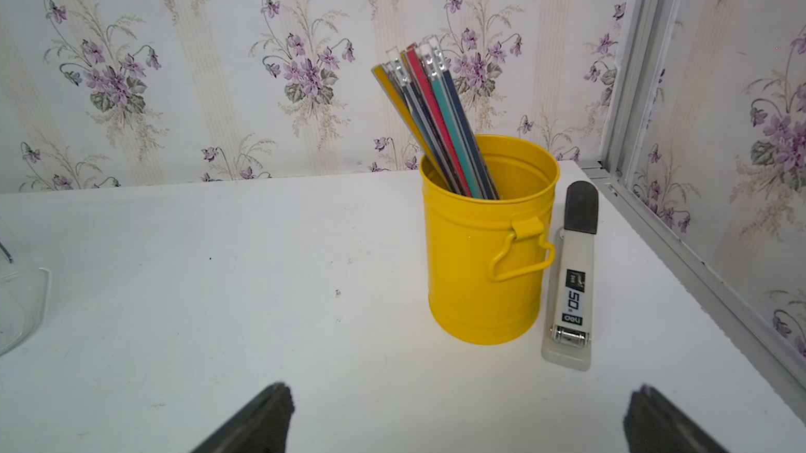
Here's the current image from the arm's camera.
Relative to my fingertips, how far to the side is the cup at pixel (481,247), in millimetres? right 17 millimetres
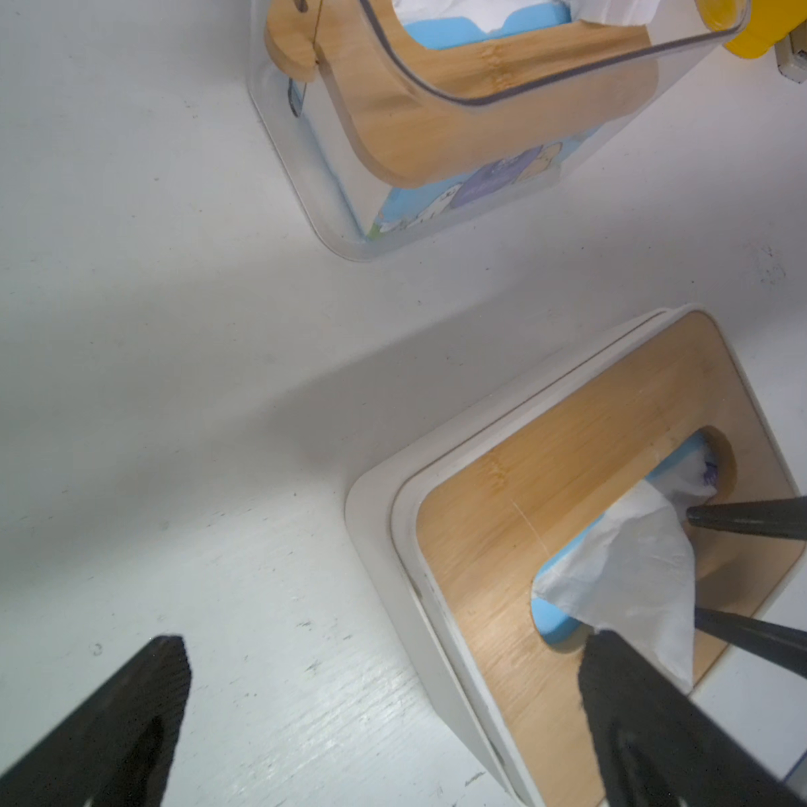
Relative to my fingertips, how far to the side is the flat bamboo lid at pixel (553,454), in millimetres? right 60 millimetres
